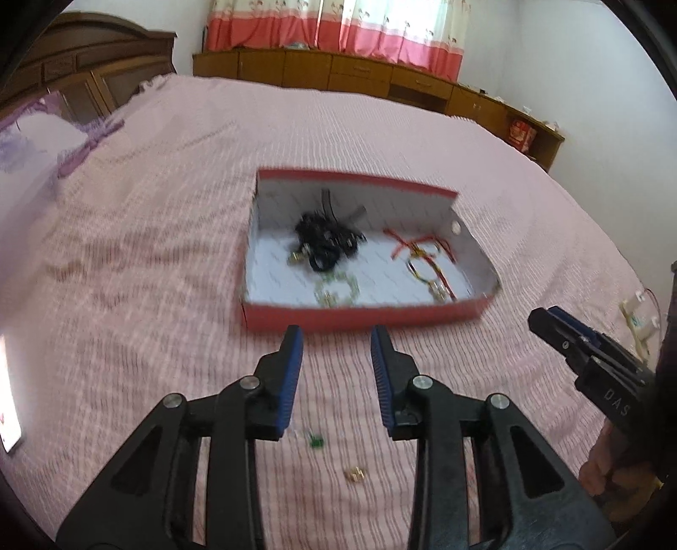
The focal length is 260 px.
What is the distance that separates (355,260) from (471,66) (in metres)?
2.96

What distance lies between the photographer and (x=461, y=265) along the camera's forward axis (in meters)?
0.34

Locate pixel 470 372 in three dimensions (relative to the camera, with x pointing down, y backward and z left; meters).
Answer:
(0.105, -0.223, -0.138)

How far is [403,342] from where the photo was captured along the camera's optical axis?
0.24 metres

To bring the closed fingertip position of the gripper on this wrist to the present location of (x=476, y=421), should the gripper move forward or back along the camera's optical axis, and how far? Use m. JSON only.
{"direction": "back", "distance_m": 0.073}

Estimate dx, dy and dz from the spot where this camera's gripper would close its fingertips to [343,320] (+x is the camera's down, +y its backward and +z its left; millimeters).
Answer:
(9, -90, -9)

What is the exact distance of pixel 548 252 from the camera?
0.40 m

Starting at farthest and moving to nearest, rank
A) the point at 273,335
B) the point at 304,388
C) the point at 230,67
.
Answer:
the point at 230,67 → the point at 273,335 → the point at 304,388

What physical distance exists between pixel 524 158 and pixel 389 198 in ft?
3.98

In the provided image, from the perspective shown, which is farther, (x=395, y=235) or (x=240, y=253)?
(x=395, y=235)

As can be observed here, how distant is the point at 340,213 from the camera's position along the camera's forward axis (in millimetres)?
337

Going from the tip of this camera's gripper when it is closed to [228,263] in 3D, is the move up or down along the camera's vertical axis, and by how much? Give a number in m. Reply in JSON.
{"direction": "up", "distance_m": 0.042}

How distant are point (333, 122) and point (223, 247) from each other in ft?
1.91

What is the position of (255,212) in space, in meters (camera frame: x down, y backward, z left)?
(-0.067, -0.291, 0.092)

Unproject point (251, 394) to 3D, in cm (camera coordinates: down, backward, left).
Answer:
(3.9, -7.2, 2.6)

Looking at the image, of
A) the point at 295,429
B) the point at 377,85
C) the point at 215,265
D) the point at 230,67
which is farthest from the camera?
the point at 377,85

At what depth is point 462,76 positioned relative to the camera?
189.2 cm

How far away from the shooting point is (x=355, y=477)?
5.72 inches

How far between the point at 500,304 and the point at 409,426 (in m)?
0.31

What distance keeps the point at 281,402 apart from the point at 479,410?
0.203 feet

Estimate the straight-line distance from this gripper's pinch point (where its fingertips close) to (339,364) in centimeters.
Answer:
9.8

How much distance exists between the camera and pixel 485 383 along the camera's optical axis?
0.694 feet

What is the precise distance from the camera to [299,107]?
29.80 inches

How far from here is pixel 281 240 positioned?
0.32 meters

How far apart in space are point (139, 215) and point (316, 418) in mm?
355

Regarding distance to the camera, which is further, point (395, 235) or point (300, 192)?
point (395, 235)

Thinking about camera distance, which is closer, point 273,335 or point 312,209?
point 273,335
